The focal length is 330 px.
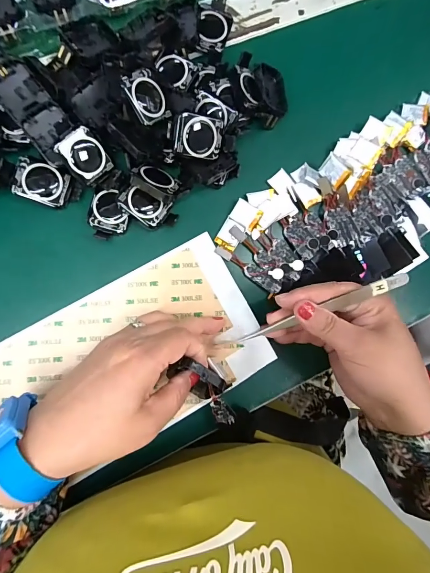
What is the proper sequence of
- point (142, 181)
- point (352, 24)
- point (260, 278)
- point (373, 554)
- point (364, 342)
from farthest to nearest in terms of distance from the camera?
point (352, 24)
point (260, 278)
point (142, 181)
point (364, 342)
point (373, 554)

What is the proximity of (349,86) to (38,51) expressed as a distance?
27.5cm

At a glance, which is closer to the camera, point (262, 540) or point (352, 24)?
point (262, 540)

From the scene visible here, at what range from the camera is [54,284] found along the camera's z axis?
275 mm

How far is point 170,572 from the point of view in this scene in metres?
0.164

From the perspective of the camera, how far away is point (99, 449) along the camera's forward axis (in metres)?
0.197

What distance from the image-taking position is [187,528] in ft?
0.593

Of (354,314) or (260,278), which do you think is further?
(260,278)

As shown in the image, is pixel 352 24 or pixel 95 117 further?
pixel 352 24

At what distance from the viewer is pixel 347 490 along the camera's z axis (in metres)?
0.208

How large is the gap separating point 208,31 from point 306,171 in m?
0.146

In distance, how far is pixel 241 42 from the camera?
303mm

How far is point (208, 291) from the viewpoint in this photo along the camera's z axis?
28.6 cm

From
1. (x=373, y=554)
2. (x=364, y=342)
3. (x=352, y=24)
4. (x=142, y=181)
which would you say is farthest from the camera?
(x=352, y=24)

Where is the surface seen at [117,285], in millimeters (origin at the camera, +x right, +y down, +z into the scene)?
(-80, -1, 275)

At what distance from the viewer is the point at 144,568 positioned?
0.165 metres

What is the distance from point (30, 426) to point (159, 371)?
0.080 m

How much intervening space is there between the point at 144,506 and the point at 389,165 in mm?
335

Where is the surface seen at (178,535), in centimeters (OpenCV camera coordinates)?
(-1.9, 13.3, 17.8)

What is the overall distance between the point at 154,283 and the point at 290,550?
197 mm

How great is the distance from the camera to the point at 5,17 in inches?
10.44

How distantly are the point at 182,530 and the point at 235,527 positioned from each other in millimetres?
29

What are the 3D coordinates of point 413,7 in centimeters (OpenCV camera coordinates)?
(19.9, -27.9, 33.4)
